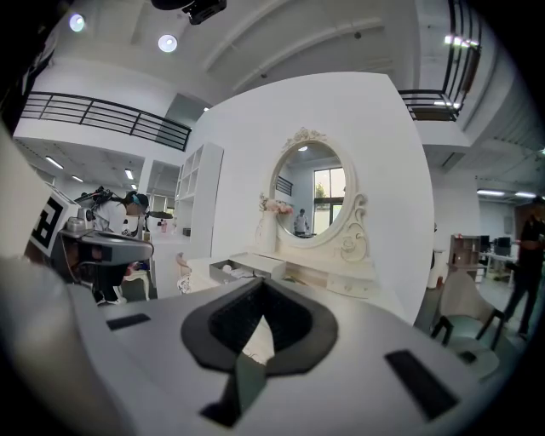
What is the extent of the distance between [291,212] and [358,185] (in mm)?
405

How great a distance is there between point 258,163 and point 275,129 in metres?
0.311

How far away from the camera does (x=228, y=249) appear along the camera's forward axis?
1122 mm

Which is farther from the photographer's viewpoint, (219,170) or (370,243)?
(219,170)

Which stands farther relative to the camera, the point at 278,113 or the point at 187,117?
the point at 187,117

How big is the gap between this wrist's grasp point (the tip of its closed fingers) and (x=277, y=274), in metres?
0.436

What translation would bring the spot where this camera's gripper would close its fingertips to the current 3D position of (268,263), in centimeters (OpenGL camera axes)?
(1.3, -15.6, -45.5)

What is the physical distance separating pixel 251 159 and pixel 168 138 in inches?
148.82

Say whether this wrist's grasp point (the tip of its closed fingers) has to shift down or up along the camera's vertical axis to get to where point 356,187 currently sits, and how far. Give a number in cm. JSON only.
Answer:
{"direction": "up", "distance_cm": 18.9}

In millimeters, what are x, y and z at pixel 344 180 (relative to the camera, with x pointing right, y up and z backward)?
(393, 186, -584)

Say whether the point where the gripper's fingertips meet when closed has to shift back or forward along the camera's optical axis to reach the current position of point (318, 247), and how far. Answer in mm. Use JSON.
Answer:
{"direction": "forward", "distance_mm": 502}

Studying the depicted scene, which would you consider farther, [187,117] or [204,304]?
[187,117]

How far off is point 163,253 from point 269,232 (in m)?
1.013

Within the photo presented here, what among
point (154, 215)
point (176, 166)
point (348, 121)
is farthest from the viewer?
point (176, 166)

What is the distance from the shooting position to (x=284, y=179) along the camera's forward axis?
833 millimetres

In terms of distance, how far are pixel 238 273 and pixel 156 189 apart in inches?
167.70

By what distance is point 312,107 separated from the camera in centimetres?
68.4

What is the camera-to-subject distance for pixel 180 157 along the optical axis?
9.200ft

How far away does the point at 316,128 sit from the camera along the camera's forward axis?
0.664 m

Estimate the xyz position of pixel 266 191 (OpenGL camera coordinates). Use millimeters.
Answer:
(-3, 175, -843)

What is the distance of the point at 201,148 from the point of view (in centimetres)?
130.8

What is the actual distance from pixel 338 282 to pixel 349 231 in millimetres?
231

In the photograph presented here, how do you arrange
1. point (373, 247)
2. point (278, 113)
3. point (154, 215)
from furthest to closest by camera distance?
point (154, 215), point (278, 113), point (373, 247)

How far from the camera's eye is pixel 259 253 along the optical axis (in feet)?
2.296

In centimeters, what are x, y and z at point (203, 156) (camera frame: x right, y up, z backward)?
(-68.5, 66.2, -123.0)

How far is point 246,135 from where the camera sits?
112.7cm

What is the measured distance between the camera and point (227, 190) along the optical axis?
1.233 metres
